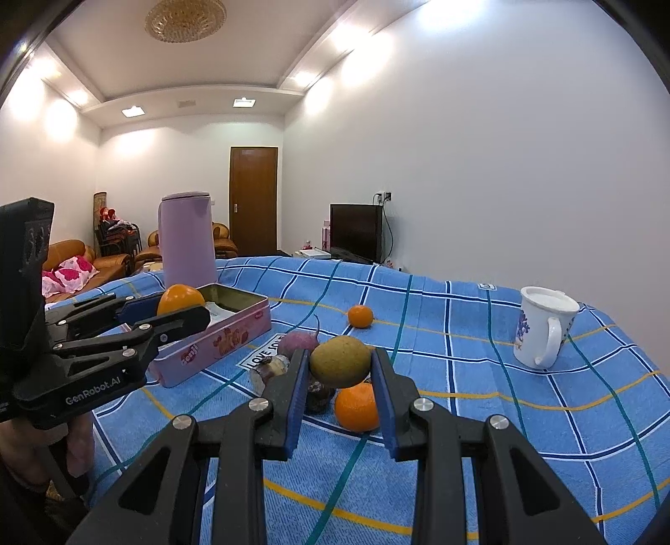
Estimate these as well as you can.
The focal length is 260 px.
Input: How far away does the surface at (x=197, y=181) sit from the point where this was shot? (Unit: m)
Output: 3.67m
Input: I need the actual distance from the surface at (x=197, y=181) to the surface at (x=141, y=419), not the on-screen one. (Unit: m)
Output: 4.59m
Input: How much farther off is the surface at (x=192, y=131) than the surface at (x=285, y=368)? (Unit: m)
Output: 3.10m
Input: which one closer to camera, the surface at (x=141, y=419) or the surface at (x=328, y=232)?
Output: the surface at (x=141, y=419)
